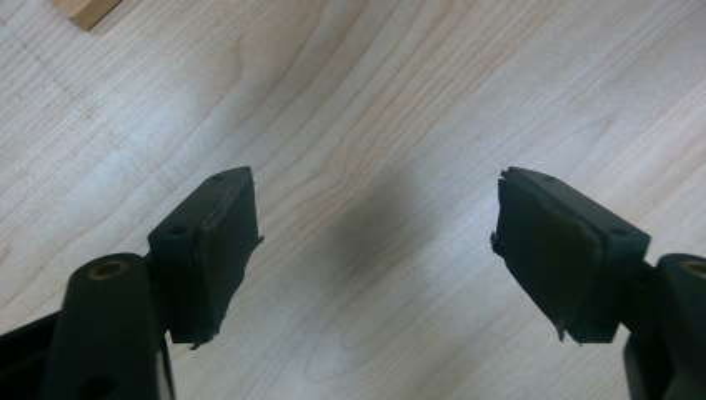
(1) Camera-to-point at (x=586, y=47) range?
Solution: Looks like 15.6cm.
(2) Tell me the distance from the camera to the point at (x=2, y=250).
Solution: Around 15.6cm.
(3) What's the depth of the point at (x=338, y=179) in this frame?
Solution: Close to 15.6cm.
(4) How long would a straight line from the point at (x=2, y=250) to the point at (x=338, y=179) be?
Solution: I'd say 15.0cm.
(5) I want to know how far the point at (x=70, y=149) is from the camera.
Solution: 15.6cm or so.
(6) In this picture, how far from the camera is the point at (x=253, y=74)?
Solution: It's 15.6cm away.
(7) What's the distance from my viewpoint to the point at (x=450, y=75)?
Solution: The point at (x=450, y=75) sits about 15.6cm away.
(8) What's the z-distance of the point at (x=89, y=194) from the camera?
Solution: I'd estimate 15.6cm.
